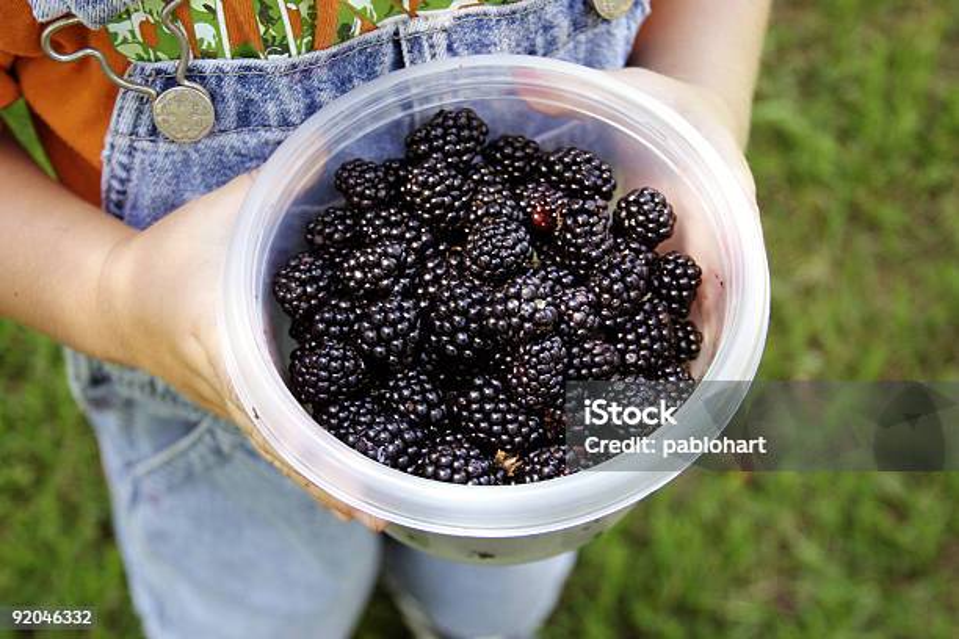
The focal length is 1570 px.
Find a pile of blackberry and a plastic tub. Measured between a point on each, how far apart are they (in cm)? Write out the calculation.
Pile of blackberry: at (480, 303), depth ≈ 45.4 cm
Plastic tub: at (550, 121), depth ≈ 49.3 cm
Difference in the image plane ≈ 6.2 cm
Depth difference = 49.3 - 45.4 = 3.9 cm
Distance = √(difference in the image plane² + depth difference²) = √(6.2² + 3.9²) = 7.3 cm
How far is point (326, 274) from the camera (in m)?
0.464
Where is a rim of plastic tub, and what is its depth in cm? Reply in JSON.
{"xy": [453, 497], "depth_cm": 41.1}
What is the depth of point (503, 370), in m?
0.458
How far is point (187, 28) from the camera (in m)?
0.433
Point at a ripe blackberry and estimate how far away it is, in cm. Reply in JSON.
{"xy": [495, 417], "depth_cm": 44.9}
